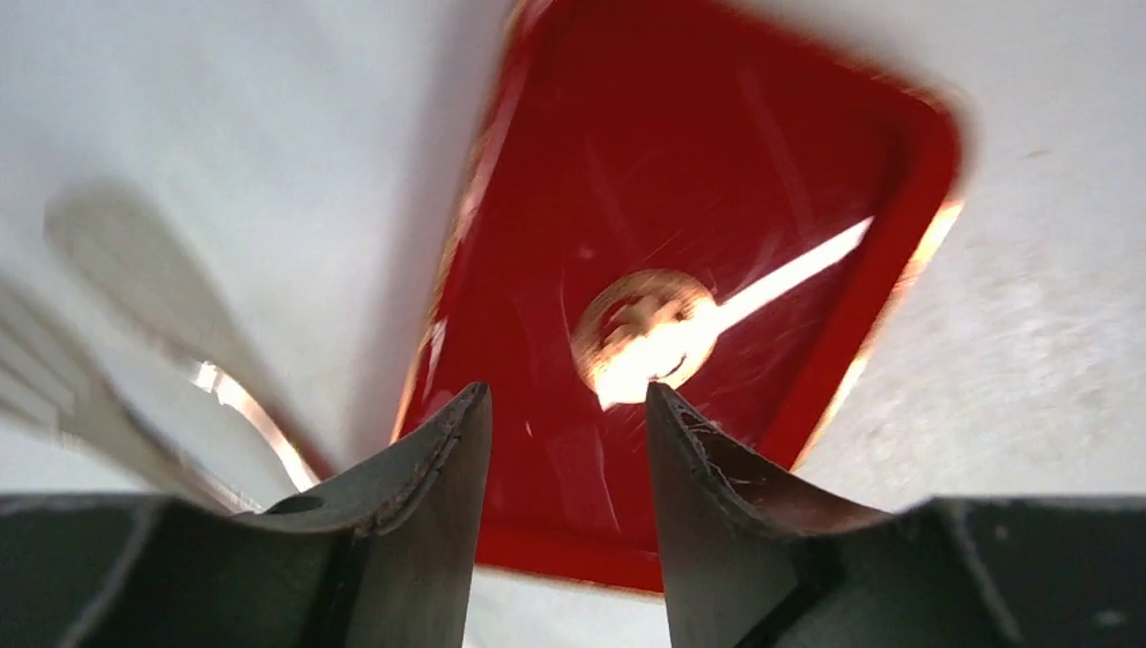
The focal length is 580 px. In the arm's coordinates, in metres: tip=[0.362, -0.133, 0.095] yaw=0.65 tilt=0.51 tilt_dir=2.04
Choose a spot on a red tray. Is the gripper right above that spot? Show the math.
Red tray: pixel (714, 169)
Going straight down, the gripper lands at: (549, 292)
Offset right in the image ≈ 0.062 m
Offset up in the image ≈ 0.045 m
Image right, in the arm's axes = (cos(yaw), sin(yaw)) = (cos(0.65), sin(0.65)) = (0.796, 0.605)
Image up, in the arm's axes = (-sin(yaw), cos(yaw)) = (-0.605, 0.796)
Move = offset right * image right + offset up * image up = 0.062 * (0.796, 0.605) + 0.045 * (-0.605, 0.796) = (0.022, 0.073) m
Target = tip + move = (0.362, -0.133) + (0.022, 0.073) = (0.384, -0.060) m
Distance to move = sqrt(0.022^2 + 0.073^2) = 0.076 m
Lined up (within 0.02 m)? 0.076 >= 0.02, so no
